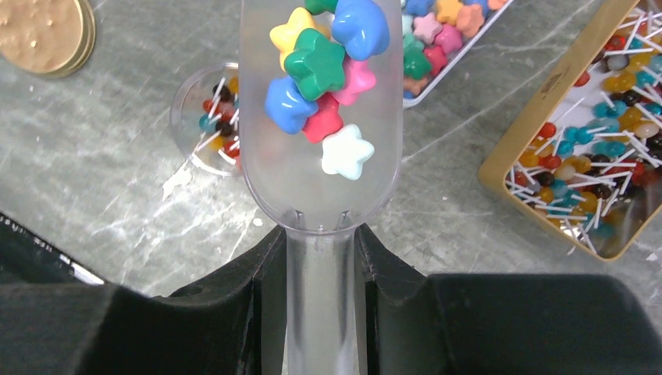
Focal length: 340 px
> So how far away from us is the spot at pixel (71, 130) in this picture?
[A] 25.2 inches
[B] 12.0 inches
B
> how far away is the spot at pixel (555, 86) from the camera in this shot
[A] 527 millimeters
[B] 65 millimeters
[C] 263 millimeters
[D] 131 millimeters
C
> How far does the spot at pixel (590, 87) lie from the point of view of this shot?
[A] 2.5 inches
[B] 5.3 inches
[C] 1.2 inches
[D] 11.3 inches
D
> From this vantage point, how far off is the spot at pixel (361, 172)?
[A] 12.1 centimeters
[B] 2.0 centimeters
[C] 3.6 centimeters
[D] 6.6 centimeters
A
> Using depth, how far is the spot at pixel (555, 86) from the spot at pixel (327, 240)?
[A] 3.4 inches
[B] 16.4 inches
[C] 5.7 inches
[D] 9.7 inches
D
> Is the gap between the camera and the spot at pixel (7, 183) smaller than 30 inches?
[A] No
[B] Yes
B
